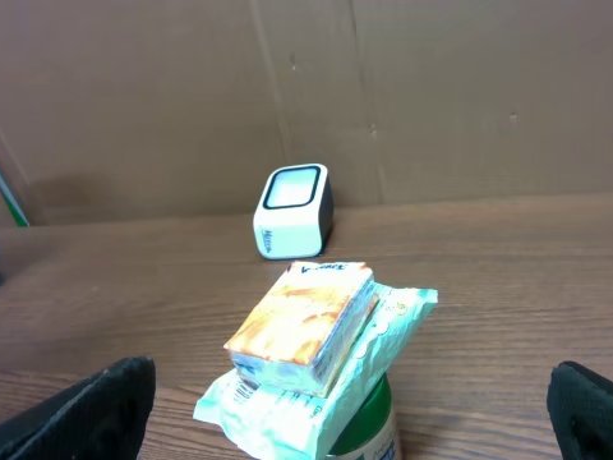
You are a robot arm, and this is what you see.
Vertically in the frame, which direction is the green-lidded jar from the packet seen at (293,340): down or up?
down

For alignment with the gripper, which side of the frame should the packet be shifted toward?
right

